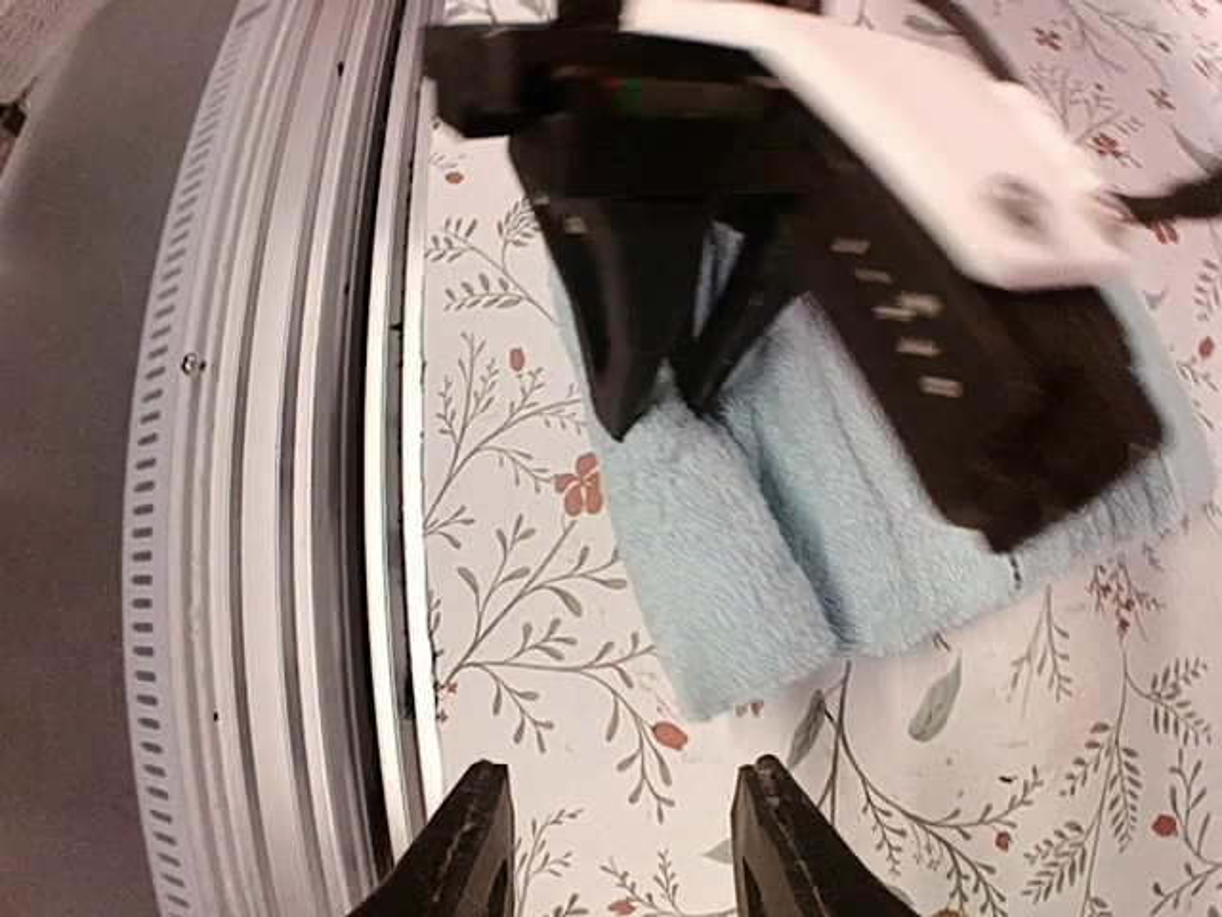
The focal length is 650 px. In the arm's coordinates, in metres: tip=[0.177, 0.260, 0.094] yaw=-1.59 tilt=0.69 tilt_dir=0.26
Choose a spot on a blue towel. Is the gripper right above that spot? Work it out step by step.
Blue towel: pixel (812, 539)
Where the gripper would land: (673, 721)
Error right in the picture ~ 0.035 m
Error up in the picture ~ 0.044 m
Picture right, in the arm's axes = (cos(yaw), sin(yaw)) = (cos(-1.59), sin(-1.59)) = (-0.019, -1.000)
Picture up, in the arm's axes = (-sin(yaw), cos(yaw)) = (1.000, -0.019)
Move = error right * picture right + error up * picture up = 0.035 * (-0.019, -1.000) + 0.044 * (1.000, -0.019) = (0.043, -0.036) m
Goal = tip + move = (0.177, 0.260) + (0.043, -0.036) = (0.220, 0.224) m
Distance to move = sqrt(0.043**2 + (-0.036)**2) = 0.056 m
Lined up (within 0.02 m)? 0.056 >= 0.02, so no
